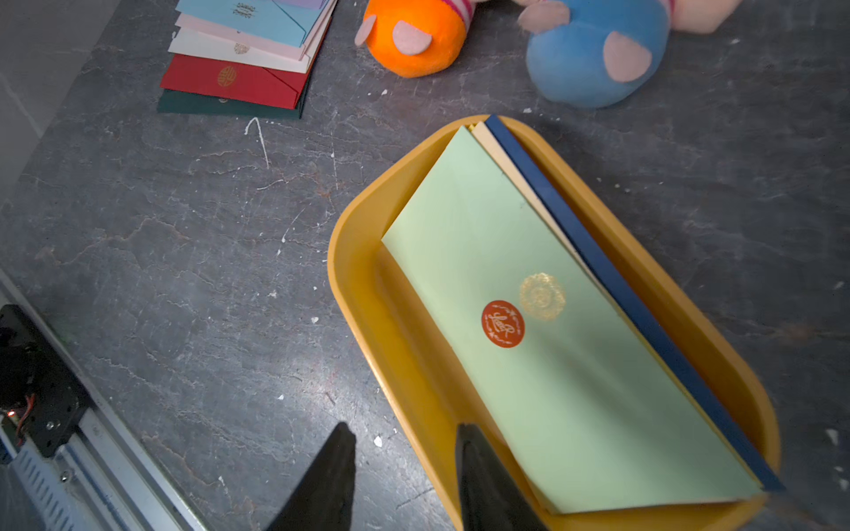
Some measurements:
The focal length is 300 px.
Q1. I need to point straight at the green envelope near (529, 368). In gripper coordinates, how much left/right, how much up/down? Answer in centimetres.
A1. right 7.3 centimetres, down 4.7 centimetres

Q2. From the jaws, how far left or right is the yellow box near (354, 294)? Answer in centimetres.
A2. left 4.1 centimetres

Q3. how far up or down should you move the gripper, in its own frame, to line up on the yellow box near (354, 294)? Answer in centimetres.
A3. down 2.4 centimetres

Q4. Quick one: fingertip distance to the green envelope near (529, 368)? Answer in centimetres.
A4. about 11.6 centimetres

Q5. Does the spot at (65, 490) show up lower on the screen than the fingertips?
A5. yes

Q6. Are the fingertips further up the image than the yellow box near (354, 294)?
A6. no

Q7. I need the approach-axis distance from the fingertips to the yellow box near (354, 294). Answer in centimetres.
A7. about 11.9 centimetres

